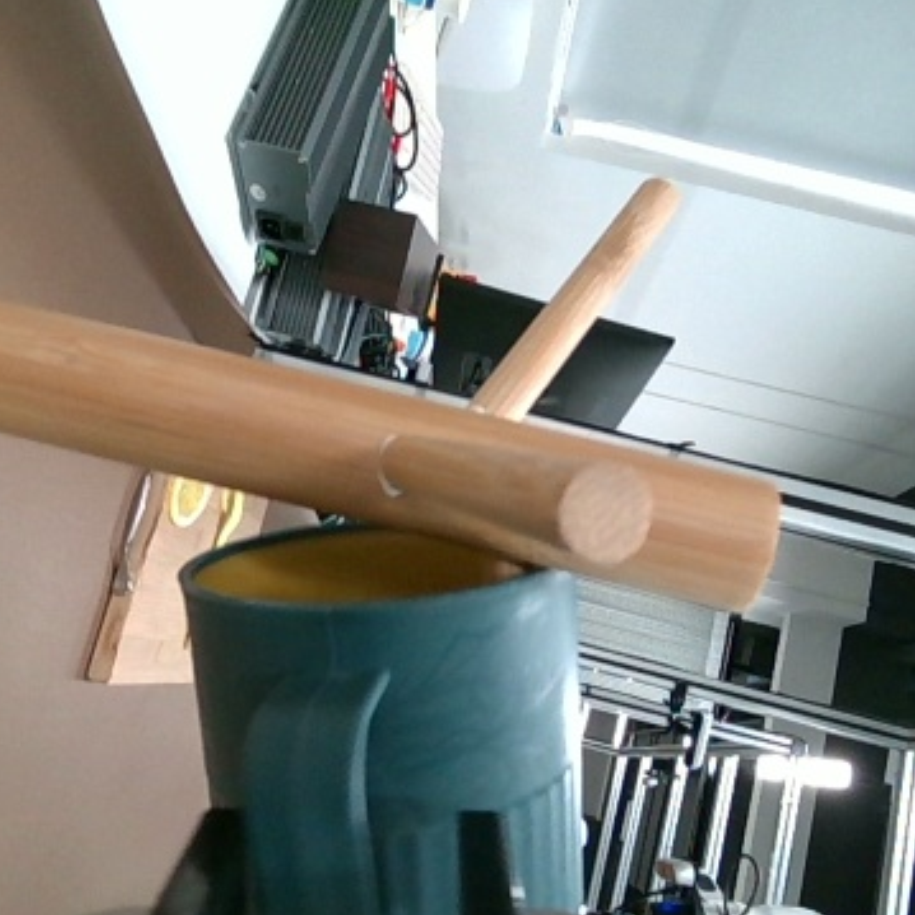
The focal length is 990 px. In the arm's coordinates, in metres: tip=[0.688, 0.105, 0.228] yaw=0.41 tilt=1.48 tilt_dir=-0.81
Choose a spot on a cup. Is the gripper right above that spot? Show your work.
Cup: at (386, 745)
Going straight down, the gripper lands: left of the picture
Gap right in the picture ≈ 0.019 m
Gap up in the picture ≈ 0.012 m
Picture right, in the arm's axes = (cos(yaw), sin(yaw)) = (cos(0.41), sin(0.41)) = (0.917, 0.399)
Picture up, in the arm's axes = (-sin(yaw), cos(yaw)) = (-0.399, 0.917)
Move = gap right × picture right + gap up × picture up = 0.019 × (0.917, 0.399) + 0.012 × (-0.399, 0.917) = (0.013, 0.019) m
Target = tip + move = (0.688, 0.105) + (0.013, 0.019) = (0.701, 0.124) m
Length of the move = √(0.013² + 0.019²) = 0.023 m
Lined up (within 0.02 m)? 0.023 ≥ 0.02, so no
